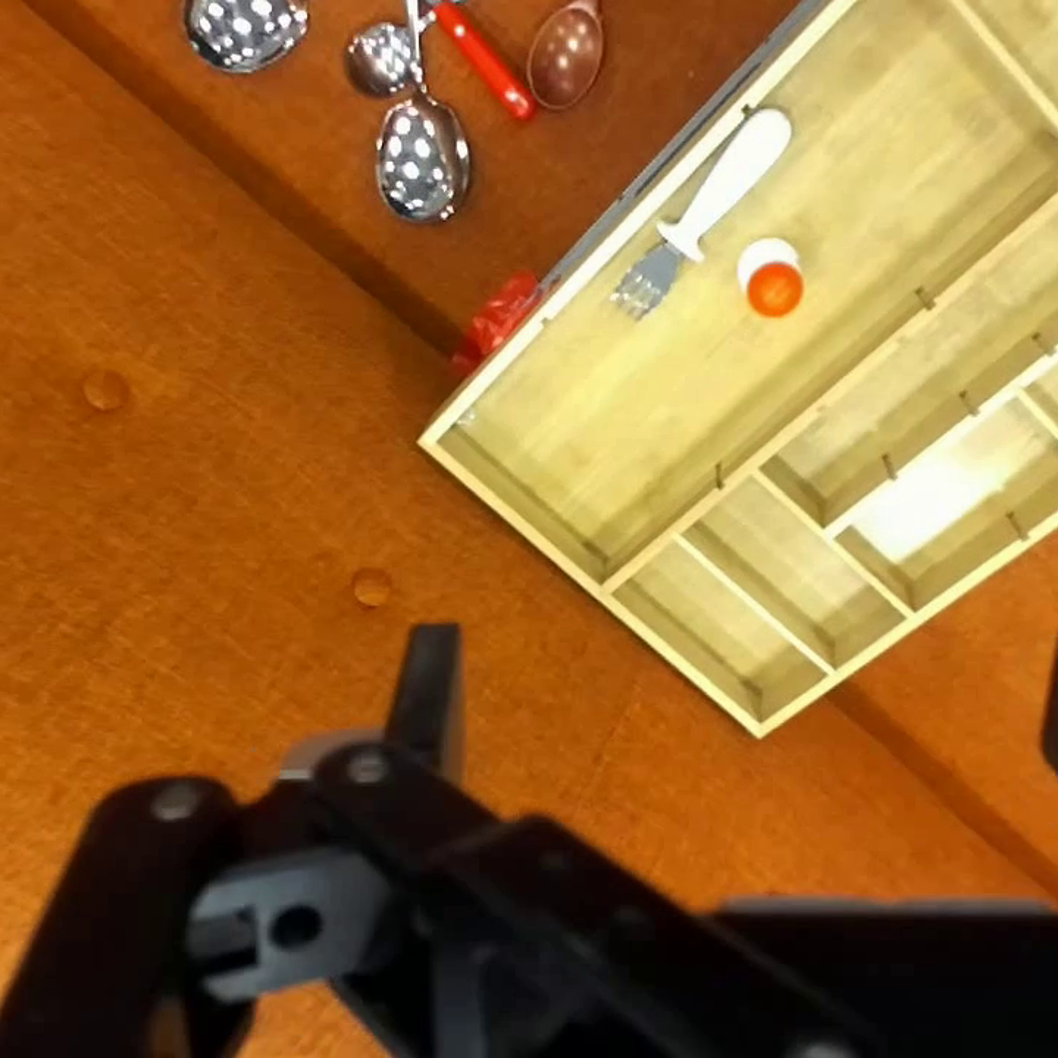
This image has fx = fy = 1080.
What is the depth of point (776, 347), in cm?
63.6
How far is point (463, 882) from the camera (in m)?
0.090
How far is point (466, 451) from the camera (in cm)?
68.1
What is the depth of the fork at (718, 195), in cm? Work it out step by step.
Real span ≈ 13.8 cm
Opposite edges: (623, 310), (785, 116)
Span in pixels = √((785 − 623)² + (310 − 116)²) = 253 px
Distance = focal length × real span / span in pixels = 1080 × 13.8 / 253 = 58.9 cm
